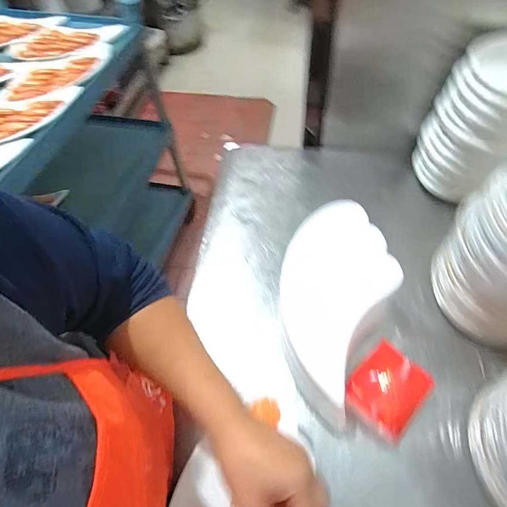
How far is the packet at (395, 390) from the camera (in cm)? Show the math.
Edges: (411, 360), (362, 422)
Real span ≈ 11.5 cm
Apparent span = √((411 − 362)² + (422 − 360)²) = 79 px
Focal length ≈ 340 px
Distance = focal length × real span / apparent span = 340 × 11.5 / 79 = 49.5 cm
